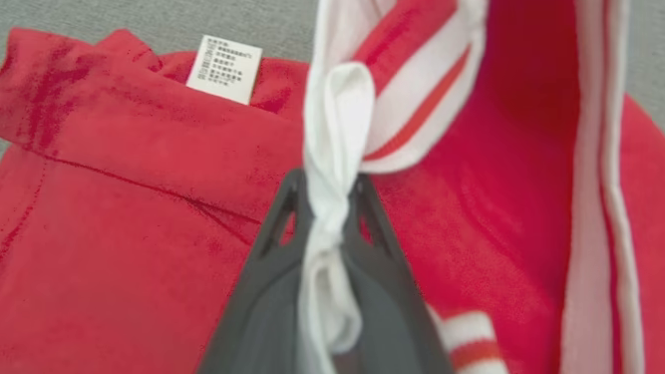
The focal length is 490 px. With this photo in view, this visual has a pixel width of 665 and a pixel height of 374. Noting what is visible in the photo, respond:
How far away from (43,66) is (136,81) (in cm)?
3.5

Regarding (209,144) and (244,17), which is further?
(244,17)

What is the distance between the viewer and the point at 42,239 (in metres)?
0.19

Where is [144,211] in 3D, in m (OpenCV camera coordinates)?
(-0.071, 0.009, 0.184)

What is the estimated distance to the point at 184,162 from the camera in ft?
0.60

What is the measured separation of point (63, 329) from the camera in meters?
0.18

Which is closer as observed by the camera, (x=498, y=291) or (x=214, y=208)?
(x=498, y=291)

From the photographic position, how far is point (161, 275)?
17.7 centimetres

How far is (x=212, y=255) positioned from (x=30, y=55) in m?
0.11

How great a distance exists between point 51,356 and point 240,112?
4.42 inches

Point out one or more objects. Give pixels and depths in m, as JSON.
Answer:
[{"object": "garment", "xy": [93, 229], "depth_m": 0.184}]

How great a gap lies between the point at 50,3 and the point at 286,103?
144 mm

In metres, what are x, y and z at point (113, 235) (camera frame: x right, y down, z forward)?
(-0.082, 0.018, 0.183)

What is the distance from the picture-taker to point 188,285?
0.577 feet

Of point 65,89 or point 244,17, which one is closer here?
point 65,89

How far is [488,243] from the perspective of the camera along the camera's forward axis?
14.7cm

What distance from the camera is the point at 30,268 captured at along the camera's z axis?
0.613 feet

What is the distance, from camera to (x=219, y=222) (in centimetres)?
18.2
